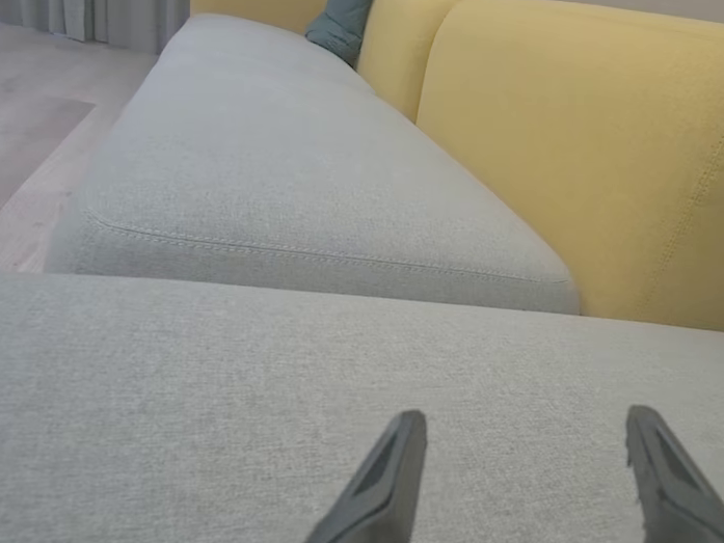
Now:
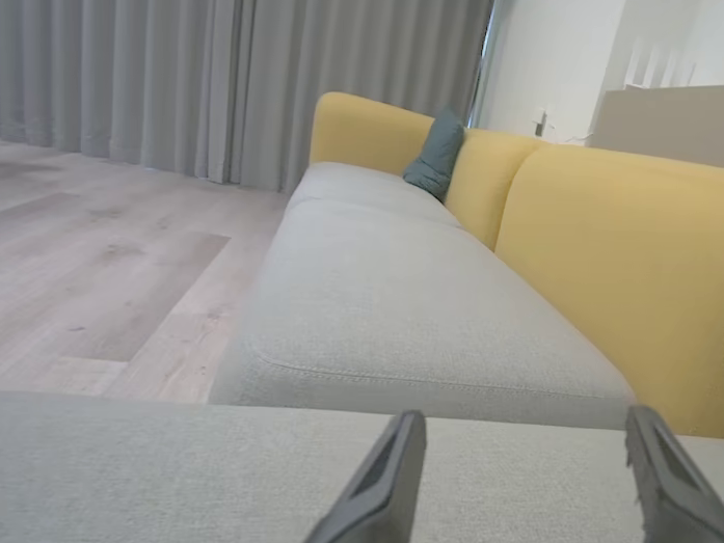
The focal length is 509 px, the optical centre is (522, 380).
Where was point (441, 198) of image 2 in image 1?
[352, 62]
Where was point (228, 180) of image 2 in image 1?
[91, 37]
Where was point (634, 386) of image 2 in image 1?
[571, 268]
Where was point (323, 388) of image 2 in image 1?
[187, 260]
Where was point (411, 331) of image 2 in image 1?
[305, 193]
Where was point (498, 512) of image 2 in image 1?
[407, 399]
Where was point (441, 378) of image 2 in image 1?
[344, 251]
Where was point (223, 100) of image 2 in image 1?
out of view
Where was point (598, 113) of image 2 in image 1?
out of view
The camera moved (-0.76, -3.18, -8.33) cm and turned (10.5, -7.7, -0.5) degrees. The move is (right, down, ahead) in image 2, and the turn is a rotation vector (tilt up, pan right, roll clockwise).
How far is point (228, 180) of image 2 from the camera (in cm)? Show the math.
Same point in image 1: (91, 37)
Lens distortion: too large to triangulate
Estimated depth ≈ 316.6 cm
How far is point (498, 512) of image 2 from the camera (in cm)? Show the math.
Same point in image 1: (407, 399)
Lens distortion: small
Without the rotation = (407, 399) rotated by (-10.5, 7.7, 0.5) degrees = (475, 492)
Disparity in x = 475 - 498 = -23 px
Pixels from centre = 475 - 522 = -47 px
Depth = (focal length × move right - pixels from centre × move ahead) / disparity = (509 × (-0.76) - (-47) × (-8.33)) / (-23) = (-386.84 - 391.51) / (-23) = -778.35 / (-23) = 33.8 cm
